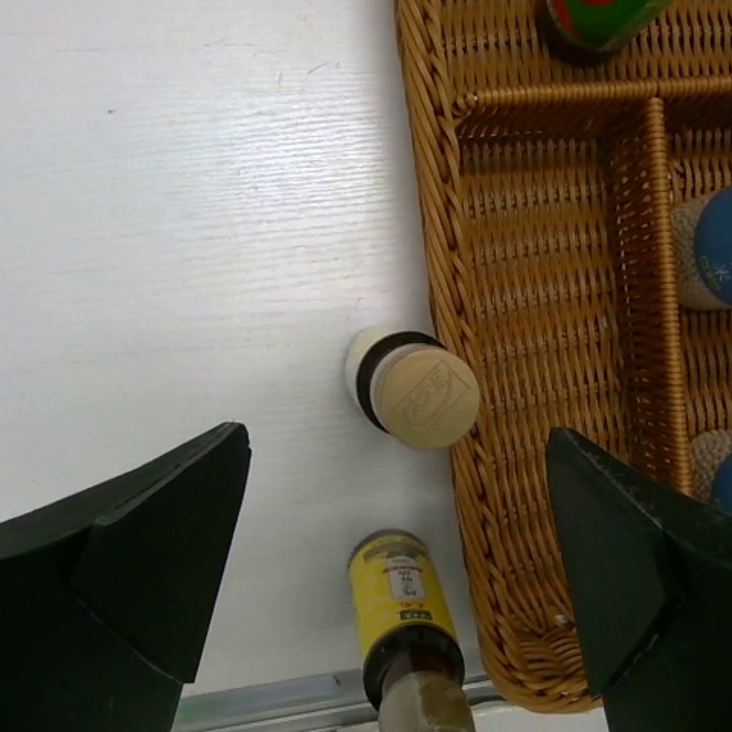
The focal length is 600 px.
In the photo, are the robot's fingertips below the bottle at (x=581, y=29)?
yes

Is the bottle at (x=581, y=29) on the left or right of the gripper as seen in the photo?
right

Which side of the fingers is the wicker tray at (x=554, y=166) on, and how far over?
right by 3.0 in

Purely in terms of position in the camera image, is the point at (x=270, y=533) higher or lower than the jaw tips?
lower

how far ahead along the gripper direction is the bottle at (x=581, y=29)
8.4 in

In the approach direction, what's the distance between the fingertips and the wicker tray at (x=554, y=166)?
7.7 in

